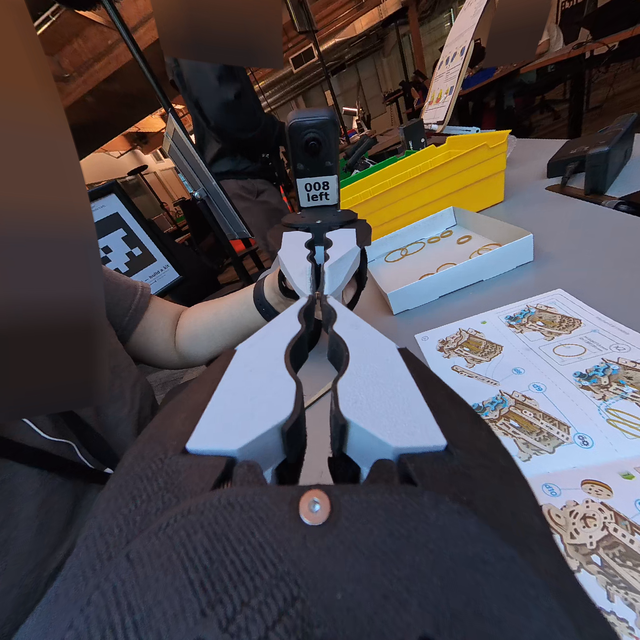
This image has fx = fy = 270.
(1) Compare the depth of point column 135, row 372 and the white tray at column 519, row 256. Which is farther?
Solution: point column 135, row 372
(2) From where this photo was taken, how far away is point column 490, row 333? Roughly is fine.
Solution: 25 centimeters
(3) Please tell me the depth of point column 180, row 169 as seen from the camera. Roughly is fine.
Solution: 77 centimeters
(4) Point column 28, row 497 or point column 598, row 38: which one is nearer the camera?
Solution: point column 28, row 497
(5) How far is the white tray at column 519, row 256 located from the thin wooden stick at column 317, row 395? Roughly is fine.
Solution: 27 centimeters
